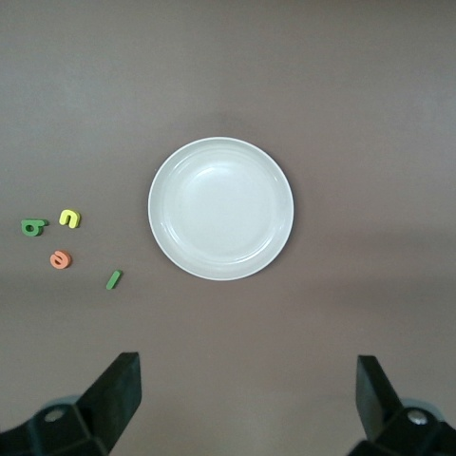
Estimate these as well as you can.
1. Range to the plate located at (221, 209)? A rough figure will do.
0.52 m.
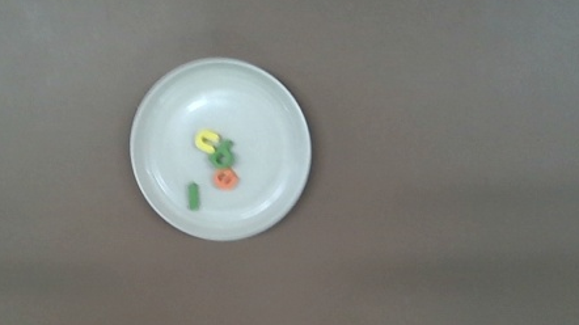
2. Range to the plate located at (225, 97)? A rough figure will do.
0.56 m.
